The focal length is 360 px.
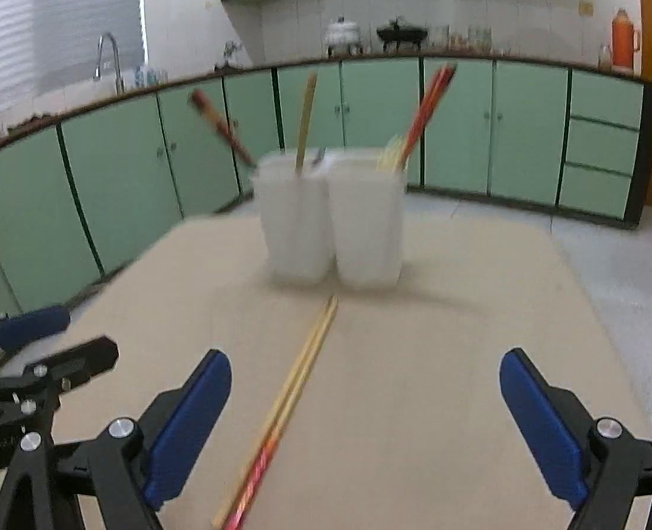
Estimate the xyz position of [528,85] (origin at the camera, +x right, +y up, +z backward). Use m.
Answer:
(0.895, 0.819, -1.312)

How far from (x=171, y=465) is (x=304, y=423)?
0.175 metres

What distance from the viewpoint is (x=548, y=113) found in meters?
1.321

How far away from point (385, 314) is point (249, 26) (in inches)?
110.87

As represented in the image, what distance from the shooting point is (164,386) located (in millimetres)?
271

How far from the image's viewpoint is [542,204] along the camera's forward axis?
155.0cm

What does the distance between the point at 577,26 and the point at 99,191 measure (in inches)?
101.47

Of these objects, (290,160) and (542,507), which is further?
(290,160)

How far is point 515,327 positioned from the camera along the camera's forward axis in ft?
0.928

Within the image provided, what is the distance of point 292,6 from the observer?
222.0 cm

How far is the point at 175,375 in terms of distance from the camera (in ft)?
0.925

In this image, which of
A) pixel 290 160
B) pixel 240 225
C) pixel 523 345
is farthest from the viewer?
pixel 240 225

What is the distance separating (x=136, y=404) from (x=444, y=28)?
1926 mm

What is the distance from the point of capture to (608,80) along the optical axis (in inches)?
42.31

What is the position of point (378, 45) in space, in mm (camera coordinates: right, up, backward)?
(315, 1457, -2078)

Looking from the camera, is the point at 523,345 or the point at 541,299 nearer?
the point at 523,345

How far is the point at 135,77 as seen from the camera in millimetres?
1725

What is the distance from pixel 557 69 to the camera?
119.5 cm

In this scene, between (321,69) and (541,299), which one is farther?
(321,69)

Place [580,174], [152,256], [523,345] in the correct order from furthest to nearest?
[580,174]
[152,256]
[523,345]

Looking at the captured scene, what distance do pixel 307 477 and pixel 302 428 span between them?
0.039 meters

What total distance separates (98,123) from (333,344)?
4.776 feet

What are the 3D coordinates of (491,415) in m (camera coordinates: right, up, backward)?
(0.111, -0.104, -0.215)
